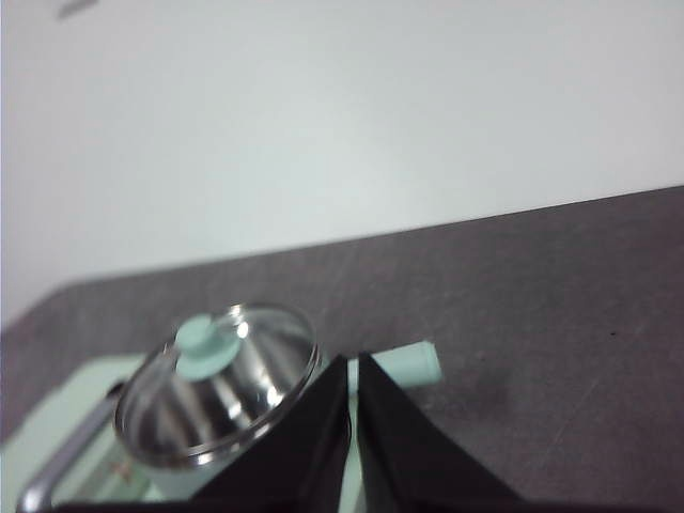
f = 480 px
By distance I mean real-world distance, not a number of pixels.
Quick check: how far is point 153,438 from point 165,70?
59.0 centimeters

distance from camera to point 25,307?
101.2 centimeters

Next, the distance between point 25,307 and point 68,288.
9.2 centimeters

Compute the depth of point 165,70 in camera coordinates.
74.7 centimeters

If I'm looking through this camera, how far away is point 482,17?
60.6 centimeters

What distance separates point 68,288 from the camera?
103.1 centimeters

